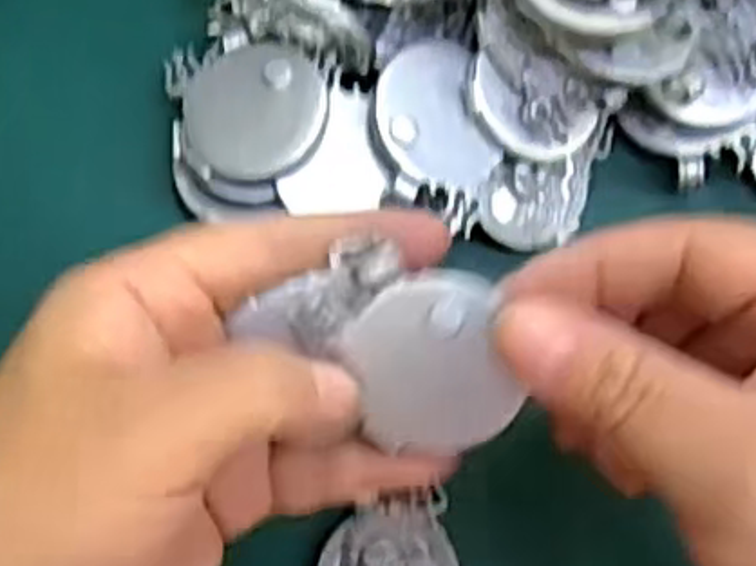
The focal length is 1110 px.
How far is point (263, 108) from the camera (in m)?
0.293
